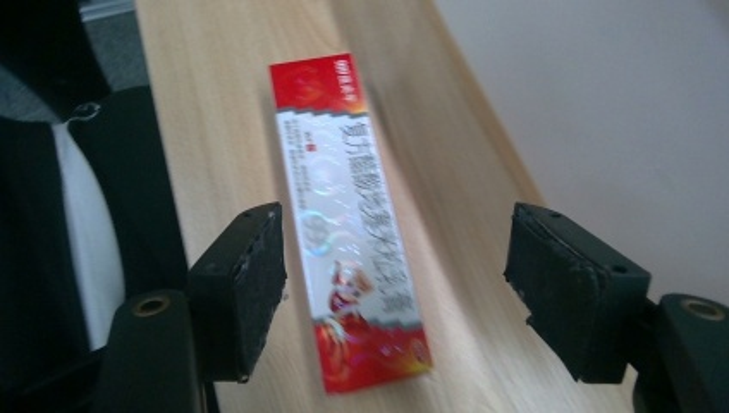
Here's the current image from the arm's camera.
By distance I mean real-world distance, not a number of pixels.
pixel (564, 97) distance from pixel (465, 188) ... 76 mm
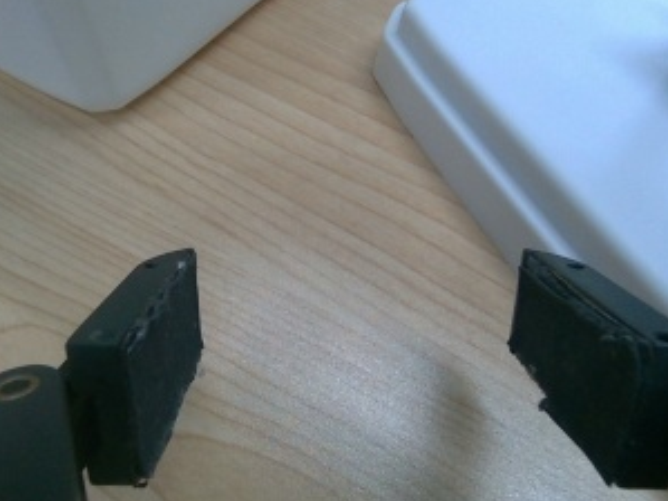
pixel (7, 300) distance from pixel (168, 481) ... 65 mm
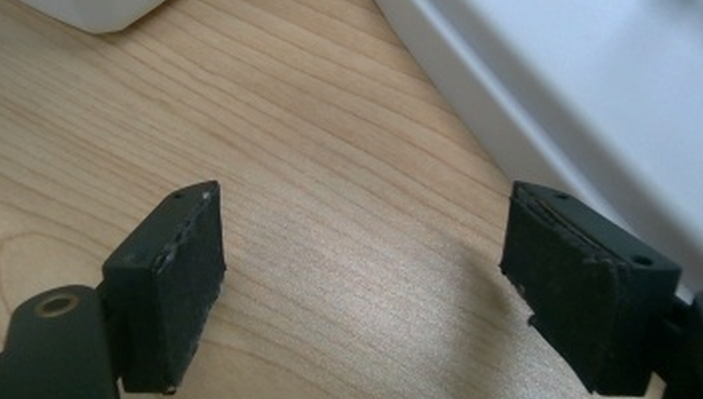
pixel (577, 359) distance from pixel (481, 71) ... 80 mm
